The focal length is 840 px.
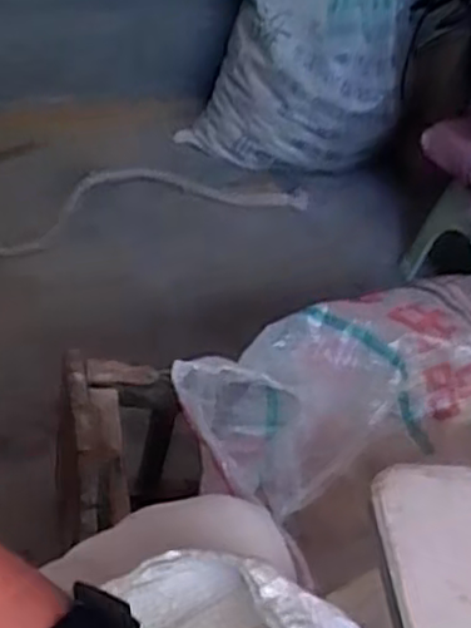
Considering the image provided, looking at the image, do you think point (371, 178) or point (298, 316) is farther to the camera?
point (371, 178)

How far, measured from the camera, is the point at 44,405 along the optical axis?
3.529 feet

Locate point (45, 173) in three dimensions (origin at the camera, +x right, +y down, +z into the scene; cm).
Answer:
(-34.2, -24.5, 153.8)

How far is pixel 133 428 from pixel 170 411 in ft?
0.817

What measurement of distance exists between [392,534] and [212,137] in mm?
1266

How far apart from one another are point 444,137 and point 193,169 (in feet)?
1.683

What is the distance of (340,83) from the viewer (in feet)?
4.906

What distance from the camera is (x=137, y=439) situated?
108.5 cm

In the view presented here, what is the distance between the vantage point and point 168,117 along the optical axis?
1629mm

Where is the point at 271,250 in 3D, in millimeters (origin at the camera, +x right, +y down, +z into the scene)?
(55, -100, 1467)

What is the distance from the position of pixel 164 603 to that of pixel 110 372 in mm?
457

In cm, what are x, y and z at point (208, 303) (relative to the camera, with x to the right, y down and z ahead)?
(-4.8, -1.2, 143.2)

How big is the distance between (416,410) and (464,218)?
0.674 m

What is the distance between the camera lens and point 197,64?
1697 mm

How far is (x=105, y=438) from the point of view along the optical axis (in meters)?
0.772

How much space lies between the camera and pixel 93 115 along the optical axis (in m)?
1.589

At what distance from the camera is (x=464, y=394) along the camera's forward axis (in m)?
0.685

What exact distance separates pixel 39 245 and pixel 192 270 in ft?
0.859

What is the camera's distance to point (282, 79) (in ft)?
5.022
